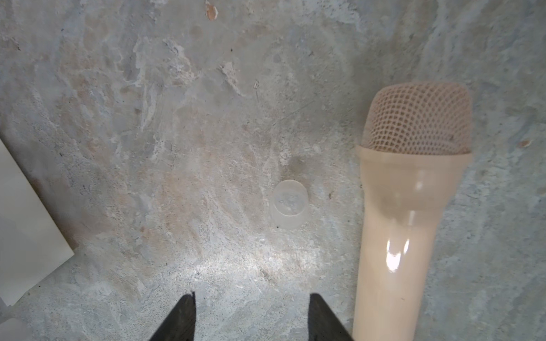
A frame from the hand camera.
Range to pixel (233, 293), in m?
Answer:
approx. 0.190 m
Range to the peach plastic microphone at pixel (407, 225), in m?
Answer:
approx. 0.125 m
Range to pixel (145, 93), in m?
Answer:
approx. 0.169 m
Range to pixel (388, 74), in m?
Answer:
approx. 0.150 m
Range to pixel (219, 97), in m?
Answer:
approx. 0.163 m
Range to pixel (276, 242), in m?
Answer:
approx. 0.178 m
